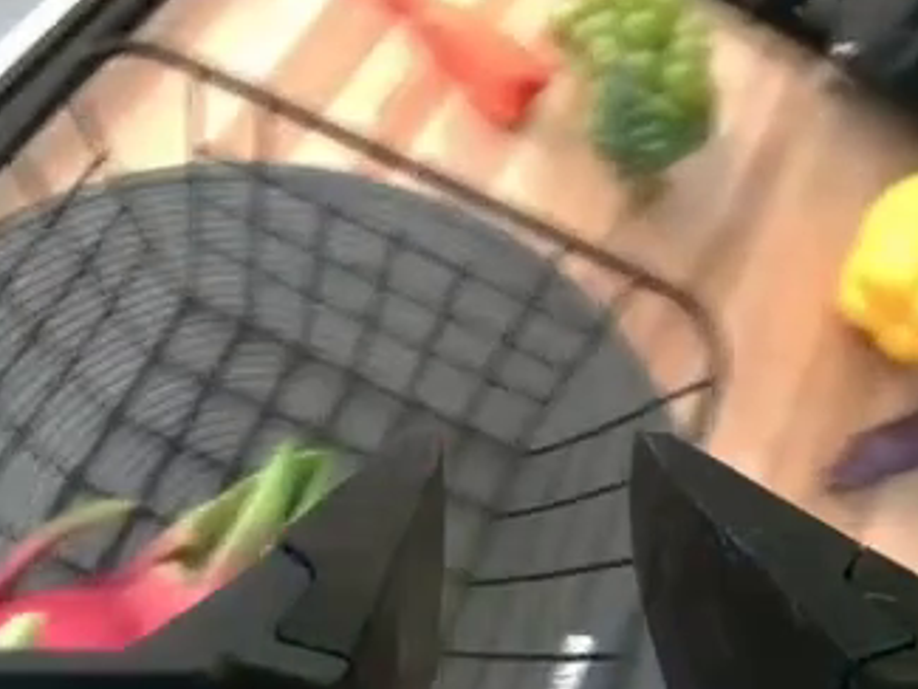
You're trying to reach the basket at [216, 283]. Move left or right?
left
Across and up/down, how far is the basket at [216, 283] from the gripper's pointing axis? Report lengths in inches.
4.6 inches to the left, 2.5 inches down
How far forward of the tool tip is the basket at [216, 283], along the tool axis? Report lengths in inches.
10.6 inches
